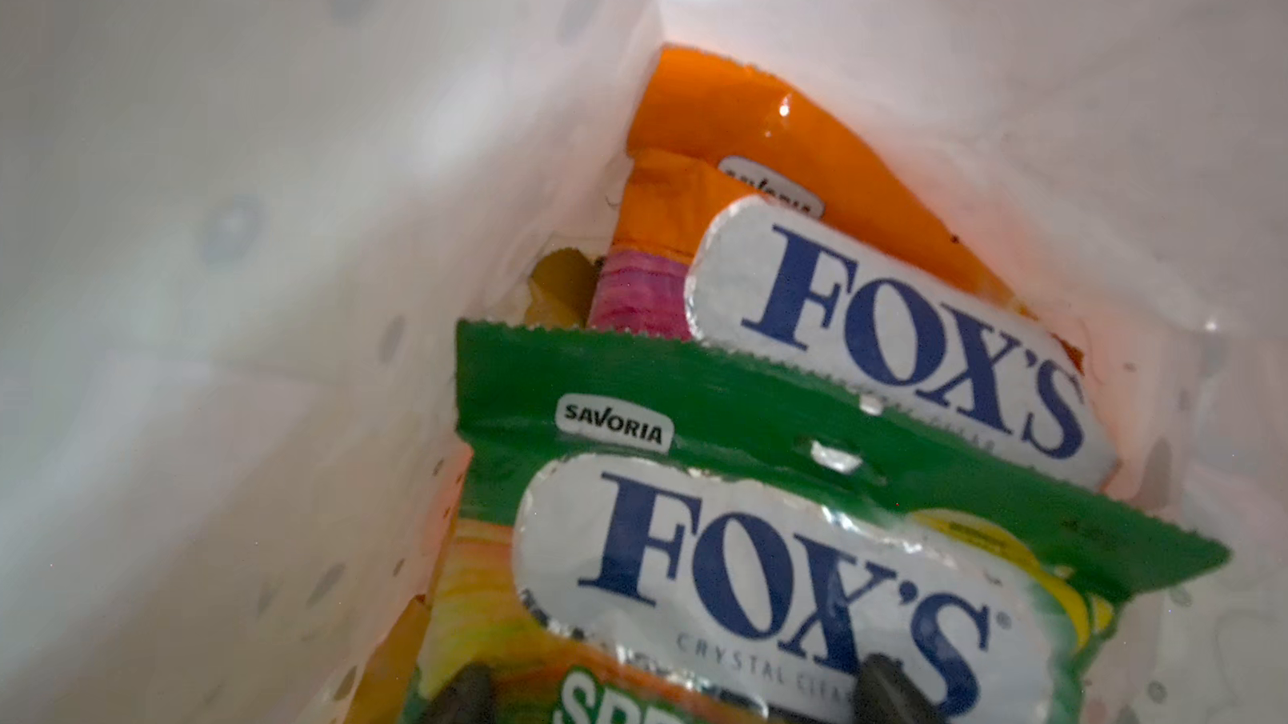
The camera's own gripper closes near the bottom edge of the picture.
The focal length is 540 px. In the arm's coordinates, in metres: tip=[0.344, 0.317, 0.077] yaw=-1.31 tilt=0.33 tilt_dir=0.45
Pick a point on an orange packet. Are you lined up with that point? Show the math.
Orange packet: pixel (799, 198)
Going straight down, the gripper lands at: (666, 687)
Offset right in the image ≈ 0.026 m
Offset up in the image ≈ 0.081 m
Image right, in the arm's axes = (cos(yaw), sin(yaw)) = (cos(-1.31), sin(-1.31)) = (0.258, -0.966)
Image up, in the arm's axes = (-sin(yaw), cos(yaw)) = (0.966, 0.258)
Move = offset right * image right + offset up * image up = 0.026 * (0.258, -0.966) + 0.081 * (0.966, 0.258) = (0.085, -0.004) m
Goal = tip + move = (0.344, 0.317) + (0.085, -0.004) = (0.429, 0.313) m
Distance to move = sqrt(0.085^2 + (-0.004)^2) = 0.085 m
Lined up (within 0.02 m)? 0.085 >= 0.02, so no
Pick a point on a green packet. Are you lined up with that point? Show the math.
Green packet: pixel (757, 590)
Going straight down, the gripper lands at: (666, 687)
Offset right in the image ≈ 0.016 m
Offset up in the image ≈ 0.017 m
Image right, in the arm's axes = (cos(yaw), sin(yaw)) = (cos(-1.31), sin(-1.31)) = (0.258, -0.966)
Image up, in the arm's axes = (-sin(yaw), cos(yaw)) = (0.966, 0.258)
Move = offset right * image right + offset up * image up = 0.016 * (0.258, -0.966) + 0.017 * (0.966, 0.258) = (0.021, -0.011) m
Goal = tip + move = (0.344, 0.317) + (0.021, -0.011) = (0.365, 0.306) m
Distance to move = sqrt(0.021^2 + (-0.011)^2) = 0.024 m
Lined up (within 0.02 m)? 0.024 >= 0.02, so no
